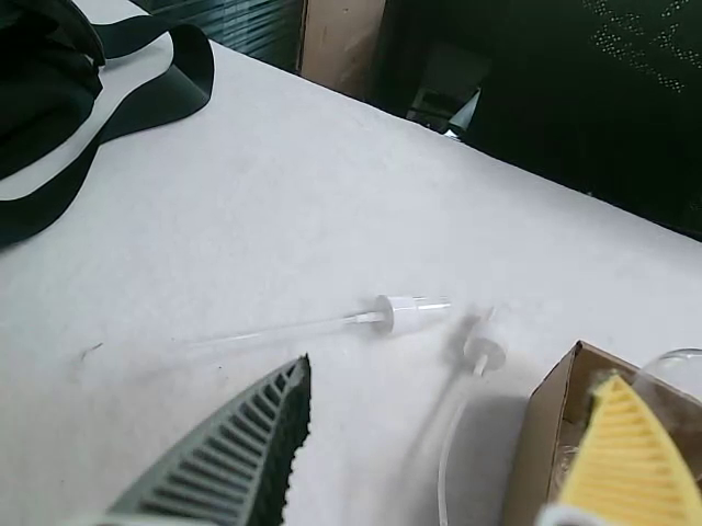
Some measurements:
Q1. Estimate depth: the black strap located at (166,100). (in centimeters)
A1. 36.4 centimeters

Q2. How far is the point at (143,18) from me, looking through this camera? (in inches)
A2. 16.0 inches

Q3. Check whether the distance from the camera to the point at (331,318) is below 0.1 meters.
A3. nope

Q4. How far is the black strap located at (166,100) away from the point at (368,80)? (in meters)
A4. 0.986 meters

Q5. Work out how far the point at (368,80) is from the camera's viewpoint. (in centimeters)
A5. 127.0 centimeters

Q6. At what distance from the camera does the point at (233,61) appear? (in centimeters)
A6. 45.6 centimeters

